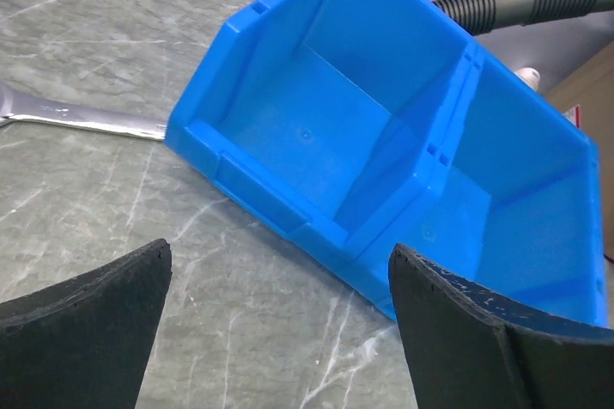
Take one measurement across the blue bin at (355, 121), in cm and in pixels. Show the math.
Actual size ≈ 30.1 cm
Edge pixels: (227, 22), (605, 307)
Size in pixels = sqrt((605 - 227)^2 + (307 - 22)^2) = 473 px
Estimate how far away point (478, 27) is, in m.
0.39
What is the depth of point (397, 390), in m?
0.28
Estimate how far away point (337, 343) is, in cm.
28.2
